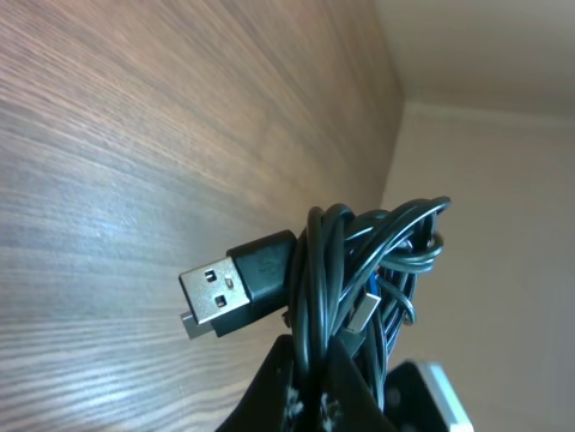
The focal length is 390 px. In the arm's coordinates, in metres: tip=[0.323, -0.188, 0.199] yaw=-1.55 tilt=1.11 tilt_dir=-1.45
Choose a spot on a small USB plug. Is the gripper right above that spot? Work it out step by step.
Small USB plug: at (235, 293)
Where the gripper would land: (210, 320)
Error right in the image ≈ 0.009 m
Error up in the image ≈ 0.005 m
Image right, in the arm's axes = (cos(yaw), sin(yaw)) = (cos(-1.55), sin(-1.55)) = (0.021, -1.000)
Image up, in the arm's axes = (-sin(yaw), cos(yaw)) = (1.000, 0.021)
Move = error right × image right + error up × image up = 0.009 × (0.021, -1.000) + 0.005 × (1.000, 0.021) = (0.005, -0.009) m
New position = tip + move = (0.323, -0.188) + (0.005, -0.009) = (0.328, -0.197) m
Length of the move = √(0.005² + (-0.009)²) = 0.010 m
Lined up (within 0.02 m)? 0.010 < 0.02, so yes
